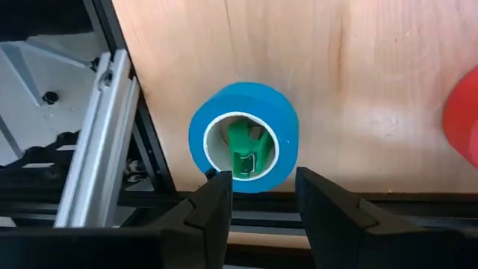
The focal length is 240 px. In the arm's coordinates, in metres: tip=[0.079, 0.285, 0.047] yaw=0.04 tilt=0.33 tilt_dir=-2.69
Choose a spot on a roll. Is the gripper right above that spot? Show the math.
Roll: pixel (248, 101)
Where the gripper would land: (271, 156)
Error right in the image ~ -0.014 m
Error up in the image ~ 0.028 m
Image right, in the arm's axes = (cos(yaw), sin(yaw)) = (cos(0.04), sin(0.04)) = (0.999, 0.040)
Image up, in the arm's axes = (-sin(yaw), cos(yaw)) = (-0.040, 0.999)
Move = error right * image right + error up * image up = -0.014 * (0.999, 0.040) + 0.028 * (-0.040, 0.999) = (-0.015, 0.027) m
New position = tip + move = (0.079, 0.285) + (-0.015, 0.027) = (0.064, 0.312) m
Distance to move = sqrt((-0.015)**2 + 0.027**2) = 0.031 m
Lined up (within 0.02 m)? 0.031 >= 0.02, so no
